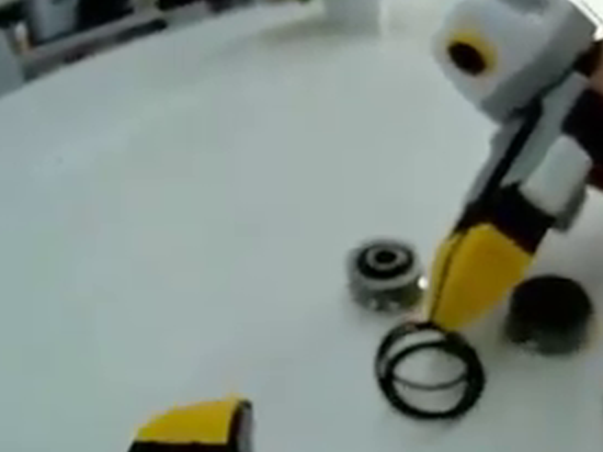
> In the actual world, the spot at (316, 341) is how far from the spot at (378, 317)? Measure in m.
Straight line: 0.034 meters.
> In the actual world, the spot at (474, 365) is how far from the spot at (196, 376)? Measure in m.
Straight line: 0.134 meters.
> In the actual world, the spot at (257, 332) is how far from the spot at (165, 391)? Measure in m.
Straight line: 0.059 meters.
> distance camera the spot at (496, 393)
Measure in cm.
18.4 centimeters, roughly.
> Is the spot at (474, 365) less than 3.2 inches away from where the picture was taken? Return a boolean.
false
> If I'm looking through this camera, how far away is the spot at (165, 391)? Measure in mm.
Depth: 216 millimeters.
